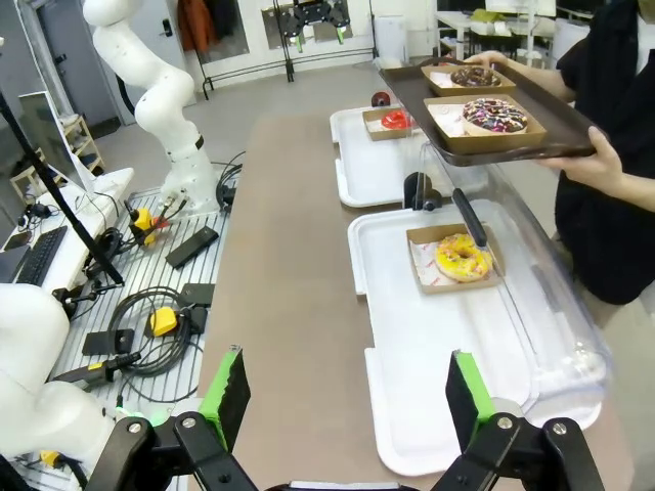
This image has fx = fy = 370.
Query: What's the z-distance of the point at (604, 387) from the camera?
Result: 29.5cm
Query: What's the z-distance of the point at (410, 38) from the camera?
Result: 379.9cm
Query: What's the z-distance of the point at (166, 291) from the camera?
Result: 83.6cm
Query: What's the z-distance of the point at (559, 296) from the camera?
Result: 35.3cm
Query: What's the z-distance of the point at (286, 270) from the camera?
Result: 65.4cm
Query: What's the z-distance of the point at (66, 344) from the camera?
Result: 76.9cm
